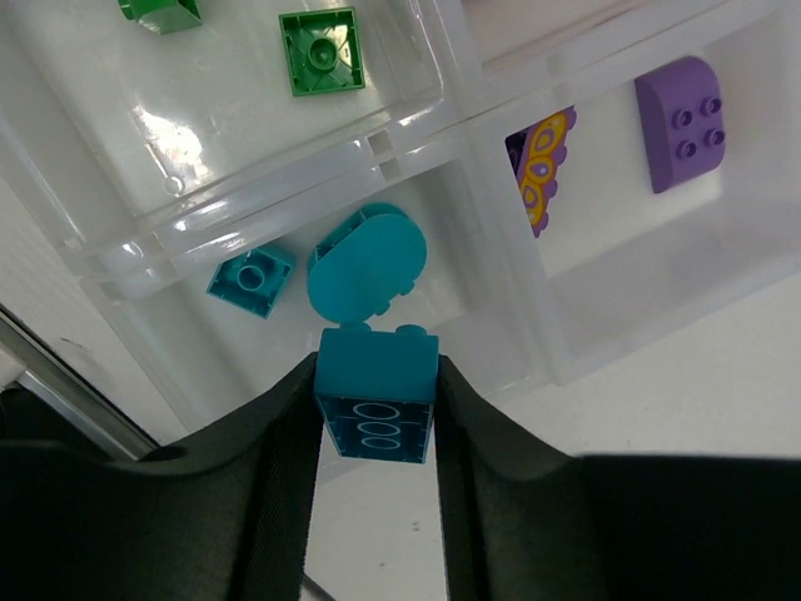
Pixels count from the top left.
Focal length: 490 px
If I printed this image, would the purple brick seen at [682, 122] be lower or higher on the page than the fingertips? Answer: The purple brick seen at [682, 122] is higher in the image.
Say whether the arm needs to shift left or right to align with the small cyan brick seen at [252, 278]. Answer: The answer is left.
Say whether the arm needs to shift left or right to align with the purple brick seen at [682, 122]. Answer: The answer is right.
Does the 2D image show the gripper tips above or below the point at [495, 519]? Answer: In the 2D image, the gripper tips are above the point at [495, 519].
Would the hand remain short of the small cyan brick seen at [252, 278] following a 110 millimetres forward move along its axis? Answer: nope
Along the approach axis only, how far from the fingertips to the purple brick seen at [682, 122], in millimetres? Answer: The purple brick seen at [682, 122] is 145 millimetres ahead.
